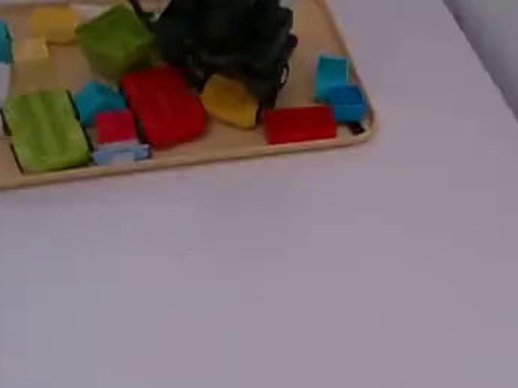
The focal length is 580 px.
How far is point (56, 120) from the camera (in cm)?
50.4
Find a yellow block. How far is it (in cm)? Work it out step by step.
Pixel: (231, 104)
Endpoints: (202, 91), (256, 112)
Size in pixels = √((256 - 202)² + (112 - 91)²) = 58 px
True size ≈ 5.5 cm
Distance = focal length × true size / size in pixels = 580 × 5.5 / 58 = 55.0 cm
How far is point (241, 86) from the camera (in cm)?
54.2
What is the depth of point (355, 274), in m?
0.471
